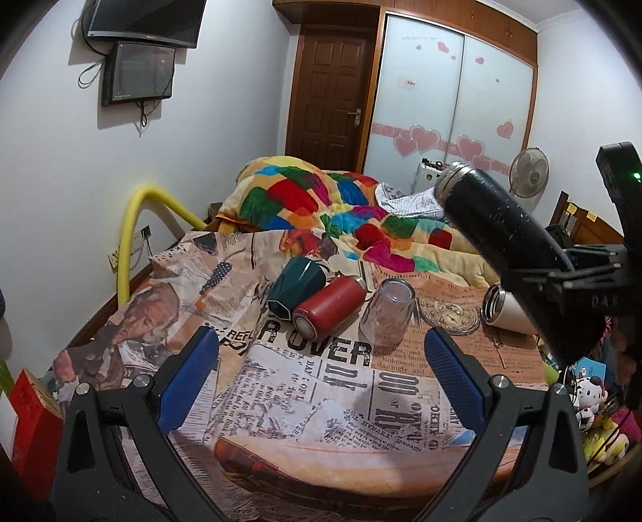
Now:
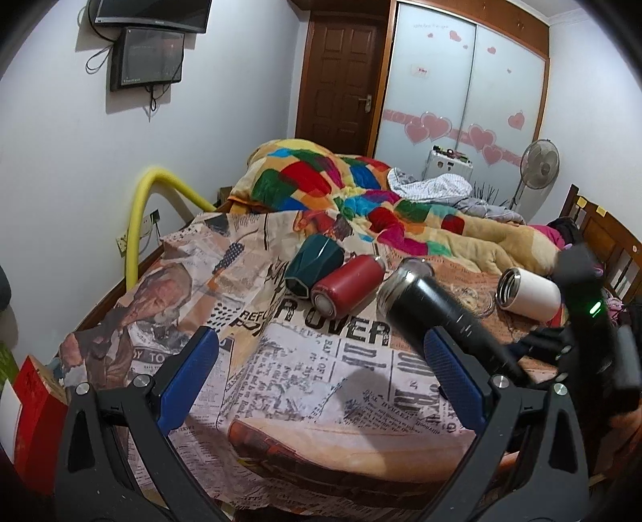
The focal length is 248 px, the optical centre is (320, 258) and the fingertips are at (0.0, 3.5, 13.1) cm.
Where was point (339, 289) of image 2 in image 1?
[319, 312]
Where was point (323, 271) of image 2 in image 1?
[305, 293]
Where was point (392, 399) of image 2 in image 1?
[372, 418]
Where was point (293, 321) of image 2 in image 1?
[276, 343]
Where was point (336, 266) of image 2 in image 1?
[319, 288]
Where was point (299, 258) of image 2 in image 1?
[281, 280]
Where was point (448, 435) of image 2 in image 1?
[430, 452]
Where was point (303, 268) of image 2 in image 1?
[285, 291]
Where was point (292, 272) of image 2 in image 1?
[274, 295]
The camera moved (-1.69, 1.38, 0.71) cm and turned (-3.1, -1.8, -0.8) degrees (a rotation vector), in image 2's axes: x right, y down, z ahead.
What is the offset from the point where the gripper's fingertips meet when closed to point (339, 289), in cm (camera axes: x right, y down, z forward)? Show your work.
Match in image 1: (319, 312)
Lens distortion: small
Without the rotation = (319, 312) rotated by (3.1, 1.8, 0.8) degrees = (326, 298)
Shift in x = 326 - 339 = -13 px
Pixels from centre = 326 - 320 = 6 px
Depth = (focal length * move right - pixels from centre * move ahead) / shift = (248 * (-1.69) - 6 * 0.71) / (-13) = (-419.12 - 4.26) / (-13) = -423.38 / (-13) = 32.6 cm
Right of the camera = (x - centre x) * depth / focal length = (339 - 320) * 32.6 / 248 = 2.5 cm
Down from the camera = (y - centre y) * depth / focal length = (289 - 258) * 32.6 / 248 = 4.1 cm
From the fingertips = (right, down, depth) - fingertips = (2.5, 4.1, 32.6) - (0.0, 3.5, 13.1) = (2.5, 0.6, 19.5) cm
Would closing now pinch that exact spot? no
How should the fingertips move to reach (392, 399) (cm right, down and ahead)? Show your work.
Match in image 1: (372, 418)
Lens distortion: too large to triangulate
Depth by eye ~ 25.5 cm
Right of the camera ~ 8.6 cm
Down from the camera ~ 17.0 cm
From the fingertips = (right, down, depth) - fingertips = (8.6, 17.0, 25.5) - (0.0, 3.5, 13.1) = (8.6, 13.5, 12.4) cm
Would closing now pinch that exact spot? no
